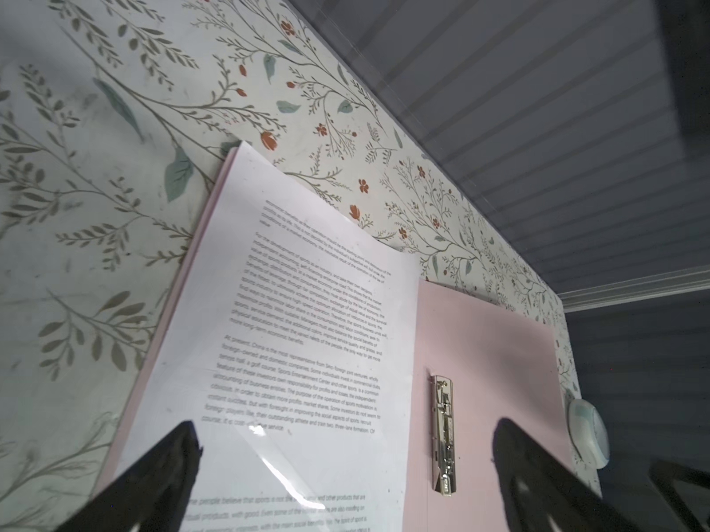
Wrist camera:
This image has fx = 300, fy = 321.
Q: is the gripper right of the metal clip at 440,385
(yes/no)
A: no
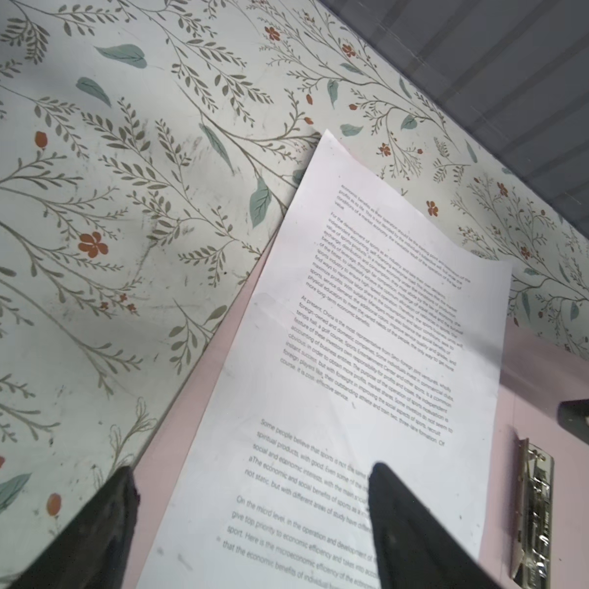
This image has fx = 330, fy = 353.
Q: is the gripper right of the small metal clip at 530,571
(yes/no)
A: no
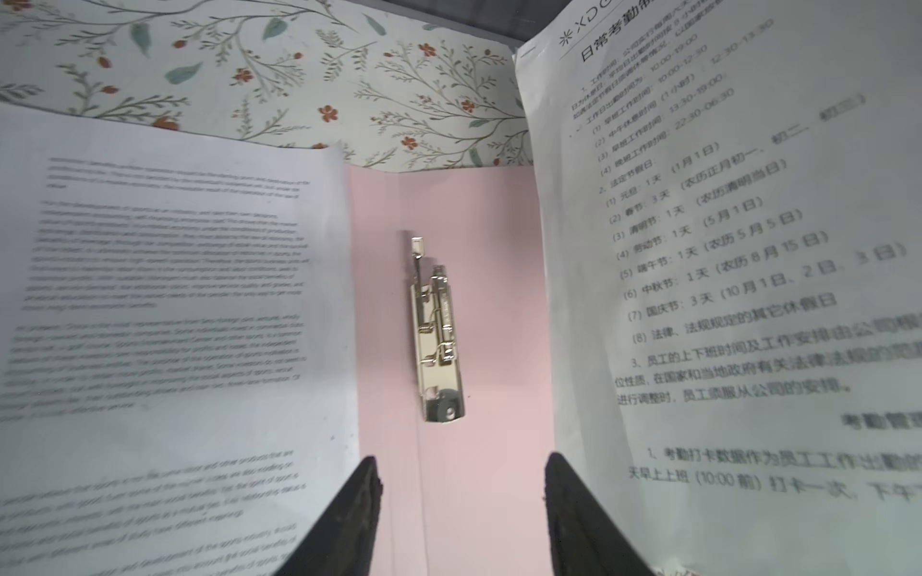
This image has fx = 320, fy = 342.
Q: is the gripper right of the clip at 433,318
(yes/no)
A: yes
